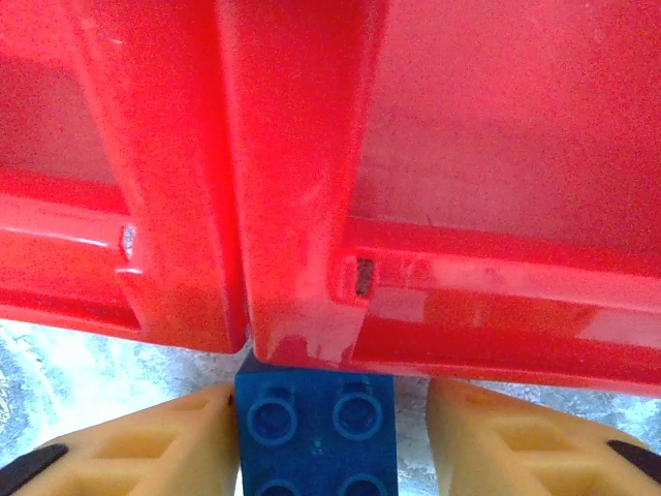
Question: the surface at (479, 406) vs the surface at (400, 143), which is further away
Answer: The surface at (400, 143).

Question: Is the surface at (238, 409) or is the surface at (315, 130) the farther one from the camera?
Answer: The surface at (238, 409).

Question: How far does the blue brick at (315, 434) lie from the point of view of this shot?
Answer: 80 mm.

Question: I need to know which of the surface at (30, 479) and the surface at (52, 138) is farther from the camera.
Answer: The surface at (52, 138).

